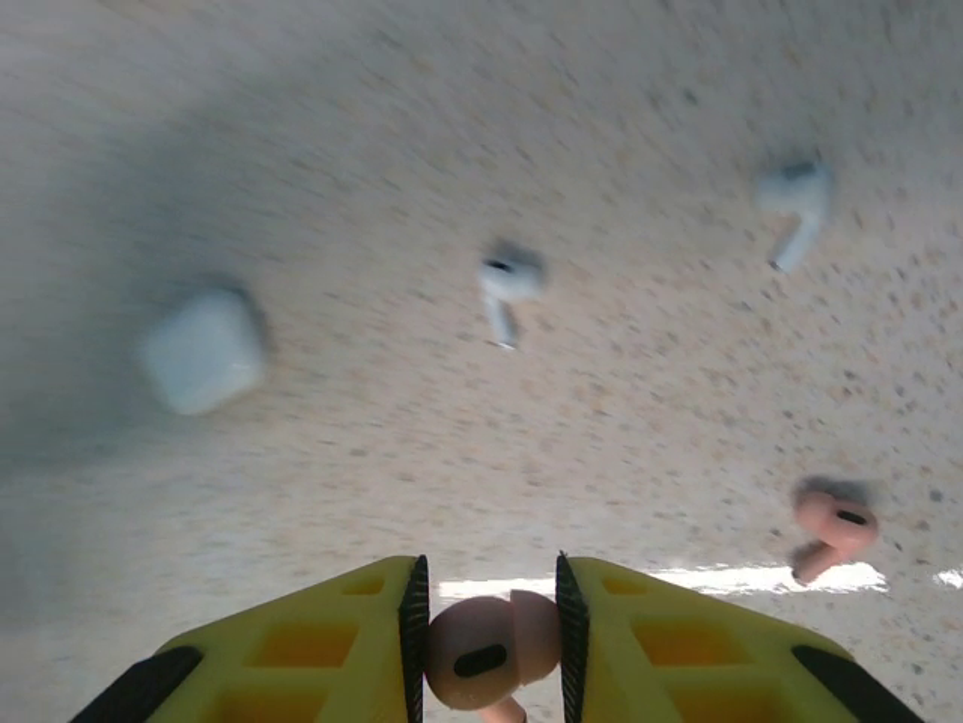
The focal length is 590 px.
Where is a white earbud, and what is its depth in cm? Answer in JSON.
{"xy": [798, 189], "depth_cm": 16.6}
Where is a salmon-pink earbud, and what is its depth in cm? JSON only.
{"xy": [844, 526], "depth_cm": 17.4}
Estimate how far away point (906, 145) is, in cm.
16.6
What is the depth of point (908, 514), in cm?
17.9
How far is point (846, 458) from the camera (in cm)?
18.3
